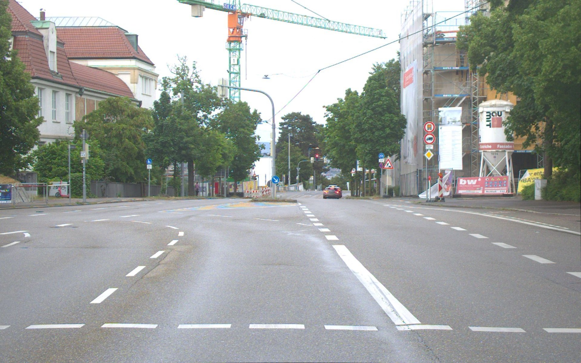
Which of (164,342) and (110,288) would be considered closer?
(164,342)

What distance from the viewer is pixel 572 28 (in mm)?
39285

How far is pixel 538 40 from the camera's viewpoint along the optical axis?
3988cm

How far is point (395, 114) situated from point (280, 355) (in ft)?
223

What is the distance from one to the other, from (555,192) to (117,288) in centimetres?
3920

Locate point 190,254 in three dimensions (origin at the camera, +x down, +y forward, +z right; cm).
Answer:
(134, 1828, -172)

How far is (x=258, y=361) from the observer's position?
8191 mm

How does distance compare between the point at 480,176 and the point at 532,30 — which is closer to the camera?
the point at 532,30

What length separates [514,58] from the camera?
46505mm

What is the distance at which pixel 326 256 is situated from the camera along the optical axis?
59.1 ft

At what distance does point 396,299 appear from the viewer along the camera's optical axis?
12025mm

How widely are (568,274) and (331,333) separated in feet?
24.6

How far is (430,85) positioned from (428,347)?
225ft

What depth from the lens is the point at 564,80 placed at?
128 ft

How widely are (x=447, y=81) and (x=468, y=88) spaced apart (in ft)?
6.05

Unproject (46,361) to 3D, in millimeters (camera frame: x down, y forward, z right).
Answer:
(1406, 7999, -1869)

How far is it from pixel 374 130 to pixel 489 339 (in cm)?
6758

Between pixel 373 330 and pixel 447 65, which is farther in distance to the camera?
pixel 447 65

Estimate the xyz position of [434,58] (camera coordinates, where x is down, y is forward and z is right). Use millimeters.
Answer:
(-8881, 77846, 10976)

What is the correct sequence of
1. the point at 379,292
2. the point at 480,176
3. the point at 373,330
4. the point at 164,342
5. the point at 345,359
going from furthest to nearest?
the point at 480,176 → the point at 379,292 → the point at 373,330 → the point at 164,342 → the point at 345,359

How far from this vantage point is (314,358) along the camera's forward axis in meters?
8.34

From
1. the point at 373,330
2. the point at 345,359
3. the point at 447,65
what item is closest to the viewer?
the point at 345,359

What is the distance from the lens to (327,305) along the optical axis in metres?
11.5
